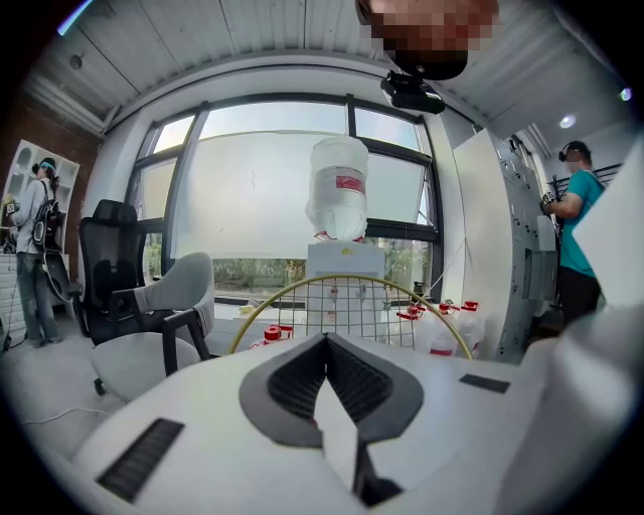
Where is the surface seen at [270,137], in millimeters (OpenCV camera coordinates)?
(-495, -1141, 1159)

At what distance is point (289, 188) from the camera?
47.03 inches

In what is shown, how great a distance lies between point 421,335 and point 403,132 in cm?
200.7

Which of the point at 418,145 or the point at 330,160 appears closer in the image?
the point at 330,160

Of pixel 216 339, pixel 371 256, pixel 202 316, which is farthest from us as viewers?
pixel 216 339

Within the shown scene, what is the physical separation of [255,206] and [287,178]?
1.193ft

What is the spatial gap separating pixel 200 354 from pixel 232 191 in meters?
1.26

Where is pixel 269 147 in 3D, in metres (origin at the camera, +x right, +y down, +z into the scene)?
(-0.491, -1.019, 1.163)

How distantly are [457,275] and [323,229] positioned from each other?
125.3cm

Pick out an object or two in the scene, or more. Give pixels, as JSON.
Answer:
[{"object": "water dispenser", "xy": [339, 202]}]

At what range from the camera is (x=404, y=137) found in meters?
1.31

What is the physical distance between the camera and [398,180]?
1301 mm

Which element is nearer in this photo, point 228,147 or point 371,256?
point 371,256

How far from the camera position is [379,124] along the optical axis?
1.28 meters

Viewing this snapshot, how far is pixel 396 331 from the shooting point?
0.73 metres

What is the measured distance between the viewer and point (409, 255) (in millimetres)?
1395

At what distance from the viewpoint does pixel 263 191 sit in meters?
1.18

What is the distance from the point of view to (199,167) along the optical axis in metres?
1.11
